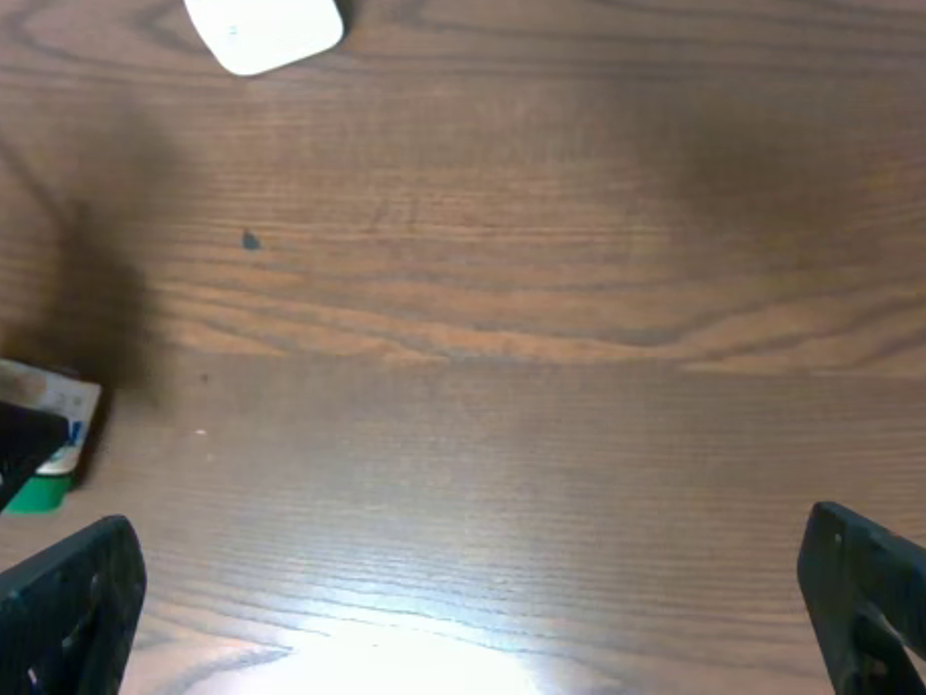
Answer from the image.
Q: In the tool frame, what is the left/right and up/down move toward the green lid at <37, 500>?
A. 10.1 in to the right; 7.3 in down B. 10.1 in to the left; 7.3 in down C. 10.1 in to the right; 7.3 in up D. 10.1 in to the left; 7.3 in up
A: B
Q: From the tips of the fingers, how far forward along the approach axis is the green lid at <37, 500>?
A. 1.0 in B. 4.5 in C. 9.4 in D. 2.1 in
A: C
